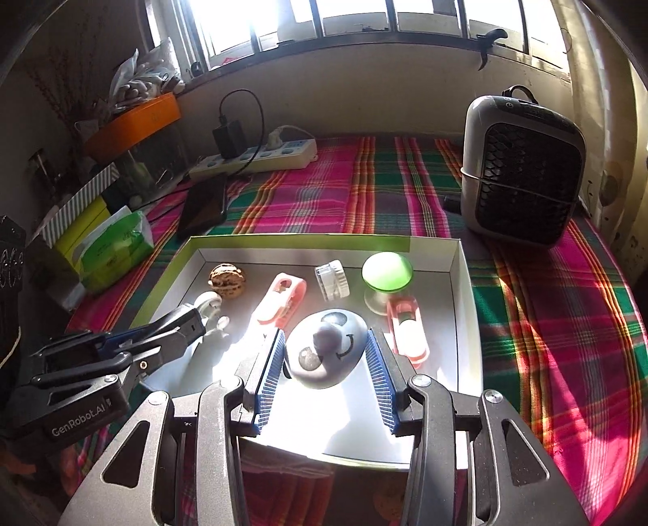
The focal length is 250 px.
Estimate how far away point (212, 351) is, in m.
0.17
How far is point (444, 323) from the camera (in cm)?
15.4
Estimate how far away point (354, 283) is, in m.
0.19
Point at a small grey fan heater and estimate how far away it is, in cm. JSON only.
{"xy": [502, 136], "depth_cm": 13.0}
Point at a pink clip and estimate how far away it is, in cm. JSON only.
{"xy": [286, 291], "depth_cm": 17.5}
